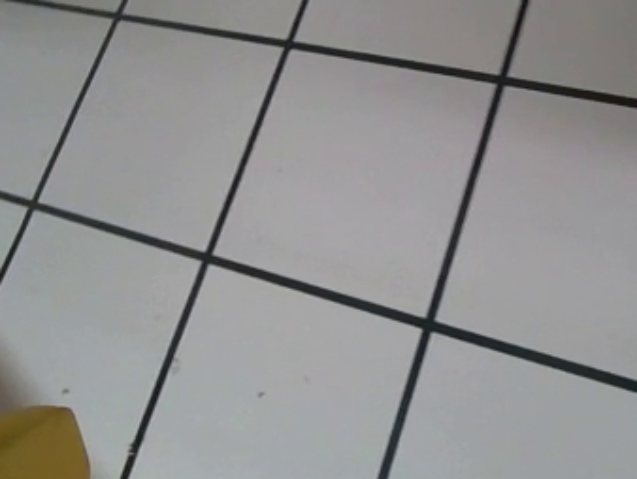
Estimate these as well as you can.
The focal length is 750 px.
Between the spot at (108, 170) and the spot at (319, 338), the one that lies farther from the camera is the spot at (108, 170).
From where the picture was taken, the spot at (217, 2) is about 353 mm away.
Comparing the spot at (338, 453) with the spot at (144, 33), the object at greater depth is the spot at (144, 33).
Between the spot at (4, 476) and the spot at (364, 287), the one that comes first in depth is the spot at (4, 476).
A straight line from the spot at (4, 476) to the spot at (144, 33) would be 311 mm long.
